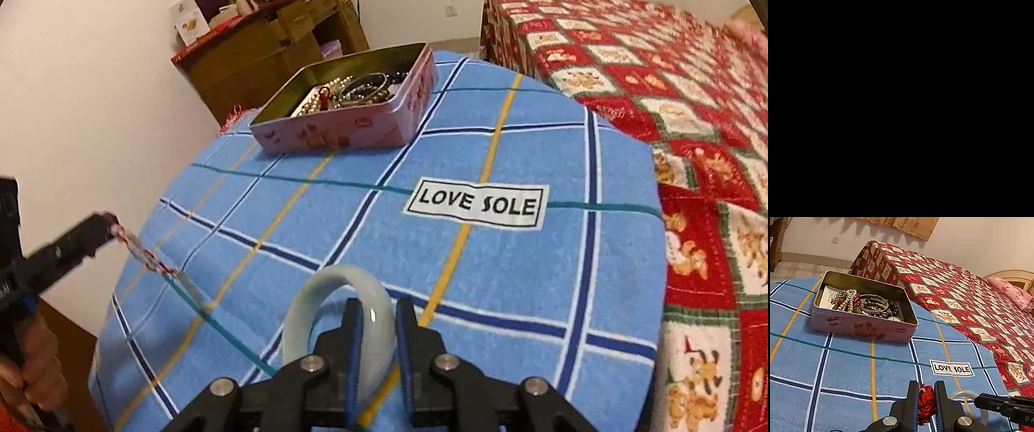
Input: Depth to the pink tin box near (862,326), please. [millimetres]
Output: Approximately 308 millimetres
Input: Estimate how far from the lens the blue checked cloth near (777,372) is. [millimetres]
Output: Approximately 190 millimetres
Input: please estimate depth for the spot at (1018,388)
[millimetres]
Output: Approximately 374 millimetres
